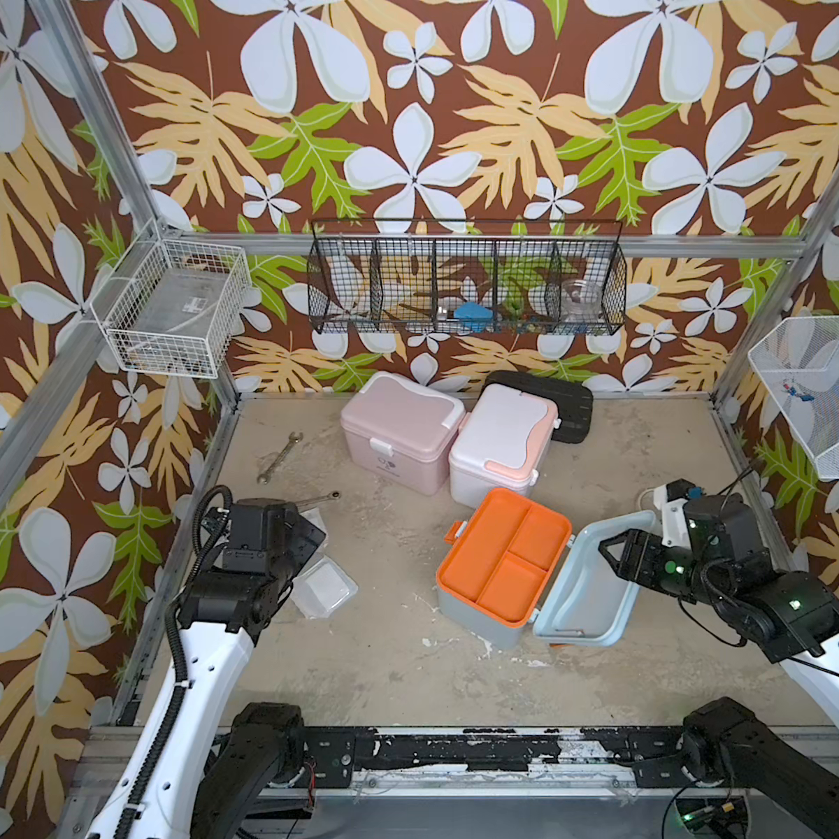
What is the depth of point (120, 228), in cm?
85.8
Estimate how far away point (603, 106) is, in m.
0.788
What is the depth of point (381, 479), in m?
1.078
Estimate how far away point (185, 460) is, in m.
1.084
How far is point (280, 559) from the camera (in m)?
0.652
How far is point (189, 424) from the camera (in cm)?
110.2
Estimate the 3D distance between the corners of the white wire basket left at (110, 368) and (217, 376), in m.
0.161
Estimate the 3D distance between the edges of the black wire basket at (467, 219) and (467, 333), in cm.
21.1
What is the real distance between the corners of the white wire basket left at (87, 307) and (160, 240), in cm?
21.6
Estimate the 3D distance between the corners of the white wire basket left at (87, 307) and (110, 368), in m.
0.094
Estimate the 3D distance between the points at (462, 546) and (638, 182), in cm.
69.0
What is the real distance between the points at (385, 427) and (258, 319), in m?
0.392
